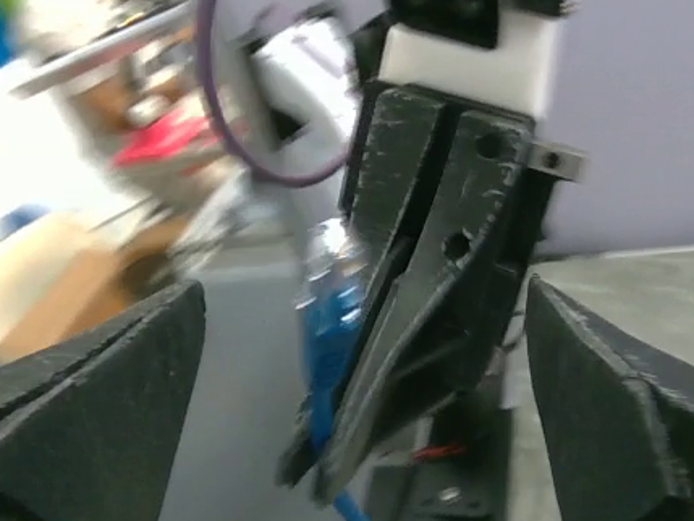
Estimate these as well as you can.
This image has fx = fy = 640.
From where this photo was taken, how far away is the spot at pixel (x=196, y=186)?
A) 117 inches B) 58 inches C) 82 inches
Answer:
B
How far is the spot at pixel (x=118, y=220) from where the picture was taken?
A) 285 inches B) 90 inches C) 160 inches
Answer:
B
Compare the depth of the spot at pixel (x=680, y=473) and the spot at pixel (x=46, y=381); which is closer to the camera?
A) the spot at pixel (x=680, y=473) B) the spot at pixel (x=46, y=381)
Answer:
A
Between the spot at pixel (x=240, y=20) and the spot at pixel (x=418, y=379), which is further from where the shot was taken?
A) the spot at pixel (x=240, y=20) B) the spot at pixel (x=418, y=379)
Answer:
A
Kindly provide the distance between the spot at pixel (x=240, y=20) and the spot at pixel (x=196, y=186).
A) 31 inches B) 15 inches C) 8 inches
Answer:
A
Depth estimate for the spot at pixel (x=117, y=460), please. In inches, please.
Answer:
4 inches
